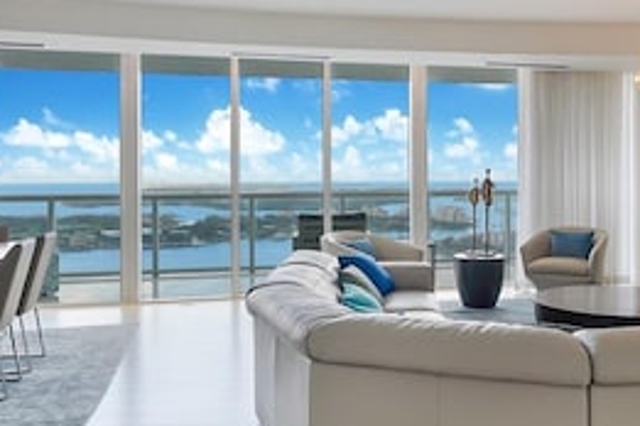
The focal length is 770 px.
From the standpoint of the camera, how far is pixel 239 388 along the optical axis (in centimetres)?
453

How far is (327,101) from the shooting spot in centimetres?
785

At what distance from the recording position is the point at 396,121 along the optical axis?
8.10 metres

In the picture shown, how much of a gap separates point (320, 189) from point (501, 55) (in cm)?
229

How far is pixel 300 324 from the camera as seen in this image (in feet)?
9.38

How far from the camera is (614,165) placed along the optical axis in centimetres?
791

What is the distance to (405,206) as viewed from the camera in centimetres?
803

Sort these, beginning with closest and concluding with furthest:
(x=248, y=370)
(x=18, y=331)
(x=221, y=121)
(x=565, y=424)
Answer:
(x=565, y=424) → (x=248, y=370) → (x=18, y=331) → (x=221, y=121)

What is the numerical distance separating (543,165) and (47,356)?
4.94m

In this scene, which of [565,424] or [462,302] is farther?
[462,302]

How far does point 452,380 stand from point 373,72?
587 centimetres

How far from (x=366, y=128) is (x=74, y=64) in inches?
111

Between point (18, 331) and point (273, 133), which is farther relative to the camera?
point (273, 133)

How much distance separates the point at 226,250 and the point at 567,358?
18.8 ft

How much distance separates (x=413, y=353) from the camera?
2.59 meters

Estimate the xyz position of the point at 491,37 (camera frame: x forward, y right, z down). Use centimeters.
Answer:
(679, 156, -159)

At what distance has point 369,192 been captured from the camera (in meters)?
8.03

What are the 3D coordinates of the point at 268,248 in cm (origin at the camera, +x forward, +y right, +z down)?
(801, -47, 35)

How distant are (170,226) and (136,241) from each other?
0.38m

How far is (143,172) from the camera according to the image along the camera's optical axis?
7.74m

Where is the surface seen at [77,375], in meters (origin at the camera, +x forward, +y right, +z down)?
(4.99, -1.40, 0.96)

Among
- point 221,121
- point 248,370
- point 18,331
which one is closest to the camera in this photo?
point 248,370

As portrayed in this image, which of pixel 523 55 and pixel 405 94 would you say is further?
pixel 405 94
